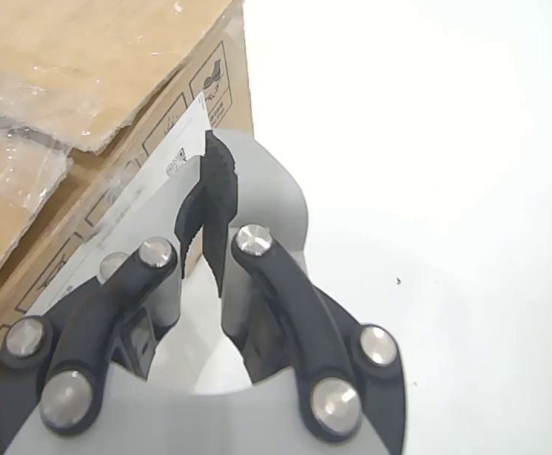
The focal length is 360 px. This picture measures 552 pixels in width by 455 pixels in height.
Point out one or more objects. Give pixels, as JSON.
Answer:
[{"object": "white label", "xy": [165, 168]}]

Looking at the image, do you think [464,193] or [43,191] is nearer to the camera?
[43,191]

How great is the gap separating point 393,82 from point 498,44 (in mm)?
125

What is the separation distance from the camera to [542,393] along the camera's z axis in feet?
0.844

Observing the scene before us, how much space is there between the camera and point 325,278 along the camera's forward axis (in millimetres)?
280

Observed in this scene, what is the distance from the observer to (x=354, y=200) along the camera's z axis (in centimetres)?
30.3

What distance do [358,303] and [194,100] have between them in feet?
0.598

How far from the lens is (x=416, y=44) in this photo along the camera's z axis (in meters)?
0.370

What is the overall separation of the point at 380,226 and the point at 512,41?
0.858 ft

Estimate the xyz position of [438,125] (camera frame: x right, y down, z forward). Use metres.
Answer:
(0.143, -0.089, 0.331)

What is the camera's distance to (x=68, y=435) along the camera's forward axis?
2.30 inches

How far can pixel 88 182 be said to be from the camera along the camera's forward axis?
132mm

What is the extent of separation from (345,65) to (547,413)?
0.309 meters

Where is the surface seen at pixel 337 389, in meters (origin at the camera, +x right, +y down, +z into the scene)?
(0.010, 0.028, 0.070)

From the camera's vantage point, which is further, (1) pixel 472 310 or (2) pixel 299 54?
(2) pixel 299 54

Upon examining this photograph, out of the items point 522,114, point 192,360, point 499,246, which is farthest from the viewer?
point 522,114

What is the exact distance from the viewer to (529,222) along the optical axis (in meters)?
0.300

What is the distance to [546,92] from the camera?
347 millimetres
